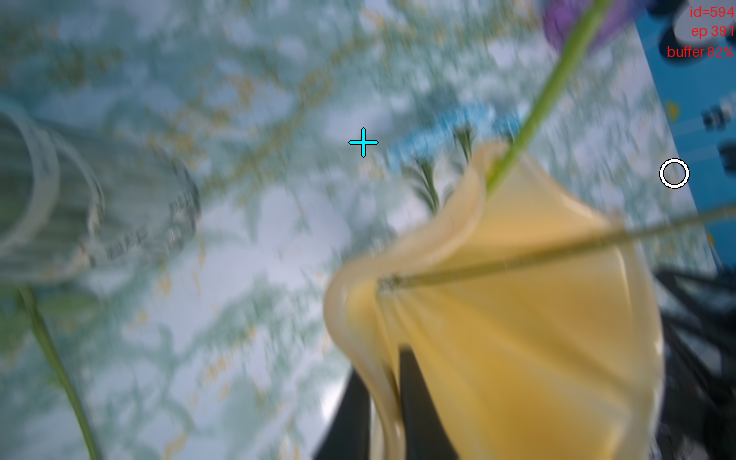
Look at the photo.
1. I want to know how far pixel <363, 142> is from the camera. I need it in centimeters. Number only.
31.2
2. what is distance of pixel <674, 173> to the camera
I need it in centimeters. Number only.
47.9
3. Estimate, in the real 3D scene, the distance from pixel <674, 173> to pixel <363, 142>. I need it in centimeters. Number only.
59.5
